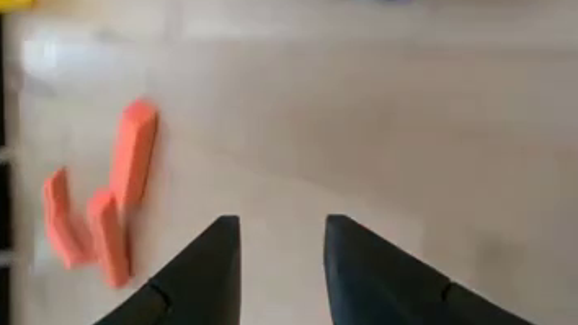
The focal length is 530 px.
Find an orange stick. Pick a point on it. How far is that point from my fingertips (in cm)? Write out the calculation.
Where the fingertips would meet: pixel (289, 239), depth ≈ 10.9 cm
Orange stick: pixel (103, 219), depth ≈ 29.3 cm
Ahead = object depth − fingertip depth = 29.3 − 10.9 = 18.4 cm
Right of the fingertips ≈ -8.5 cm
Down from the fingertips ≈ 2.1 cm
Straight-line distance = √(ahead² + right² + down²) = √(18.4² + (-8.5)² + 2.1²) = 20.4 cm
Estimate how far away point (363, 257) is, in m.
0.083
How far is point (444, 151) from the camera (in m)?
0.141
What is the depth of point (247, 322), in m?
0.219
